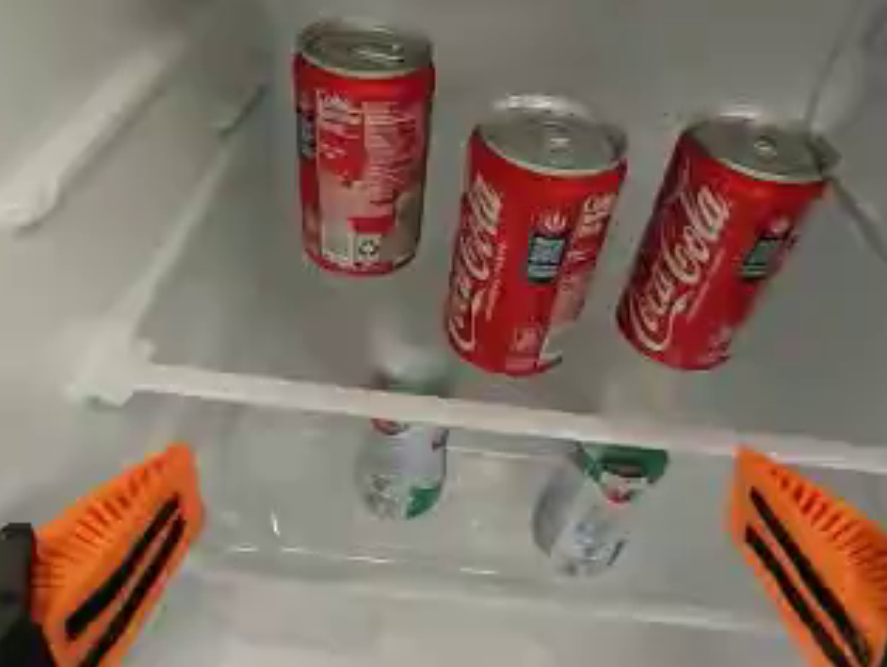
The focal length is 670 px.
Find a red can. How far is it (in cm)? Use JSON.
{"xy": [546, 168], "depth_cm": 22.5}
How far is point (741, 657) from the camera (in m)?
0.494
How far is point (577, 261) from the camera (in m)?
0.251
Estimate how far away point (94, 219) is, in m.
0.262
